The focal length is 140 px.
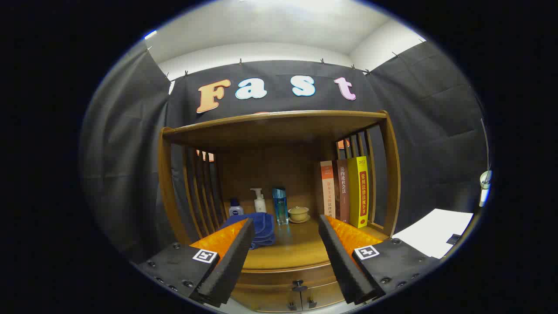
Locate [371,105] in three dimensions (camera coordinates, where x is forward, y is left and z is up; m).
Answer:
(0.972, -0.766, 0.570)

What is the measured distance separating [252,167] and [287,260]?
0.440 metres

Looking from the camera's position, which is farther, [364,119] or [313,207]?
[313,207]

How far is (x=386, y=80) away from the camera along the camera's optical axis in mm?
865

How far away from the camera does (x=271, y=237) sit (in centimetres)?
37.5

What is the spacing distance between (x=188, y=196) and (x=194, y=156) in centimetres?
15.5

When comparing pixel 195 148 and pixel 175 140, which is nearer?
pixel 175 140

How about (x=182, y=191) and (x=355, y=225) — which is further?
(x=182, y=191)

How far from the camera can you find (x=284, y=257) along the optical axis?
0.976 ft

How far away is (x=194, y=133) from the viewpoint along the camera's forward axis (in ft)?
0.926

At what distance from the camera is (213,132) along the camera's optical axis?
29.9 cm

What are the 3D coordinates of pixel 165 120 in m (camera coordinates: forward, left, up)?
(0.818, 0.961, 0.398)

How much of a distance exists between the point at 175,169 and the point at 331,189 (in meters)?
1.028

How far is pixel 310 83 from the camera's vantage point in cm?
95.3

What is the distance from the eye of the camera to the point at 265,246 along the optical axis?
0.370 metres

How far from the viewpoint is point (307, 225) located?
1.666 ft

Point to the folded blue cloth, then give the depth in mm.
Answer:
[263,226], 402 mm

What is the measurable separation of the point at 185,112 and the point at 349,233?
1264 mm
